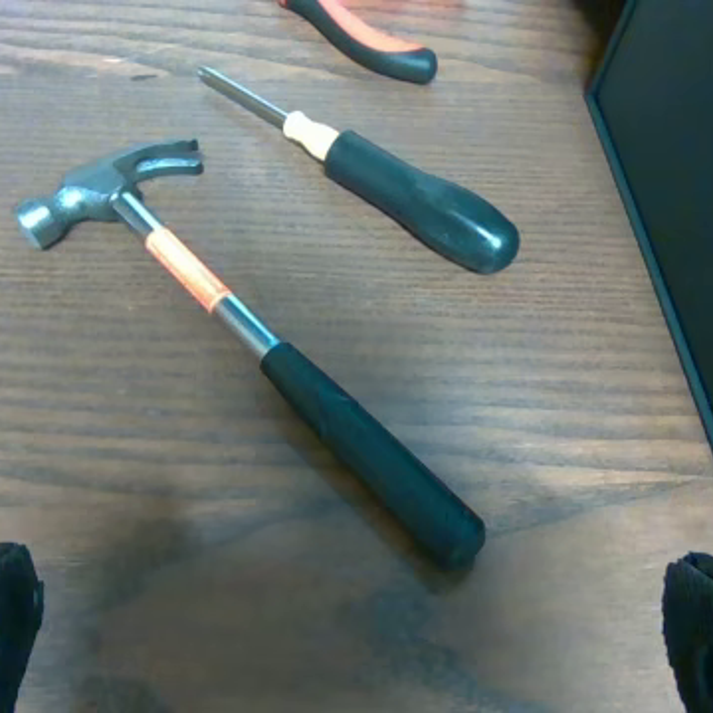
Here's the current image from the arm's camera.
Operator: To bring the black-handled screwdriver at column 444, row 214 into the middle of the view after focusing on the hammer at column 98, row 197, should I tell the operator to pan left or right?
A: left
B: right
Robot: B
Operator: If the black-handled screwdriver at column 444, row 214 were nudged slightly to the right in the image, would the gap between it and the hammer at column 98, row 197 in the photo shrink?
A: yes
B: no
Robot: B
